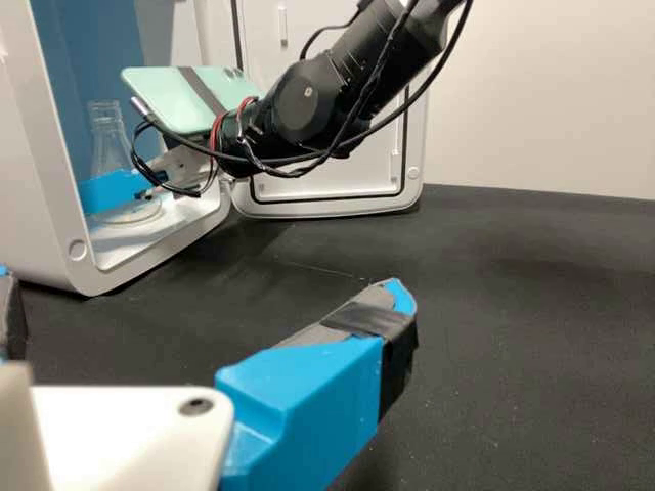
Q1. Compute the depth of the surface at [638, 61] in camera coordinates.
A1. Its depth is about 63.1cm.

Q2. How far is the surface at [259, 207] from me, looking through this camera?
A2. I'd say 62.5cm.

Q3. Kindly provide the distance between the surface at [180, 311] and the surface at [368, 459].
A3. About 23.2cm apart.

Q4. what's the gap in depth from the surface at [368, 459] to the surface at [180, 311]
A4. About 15.6cm.

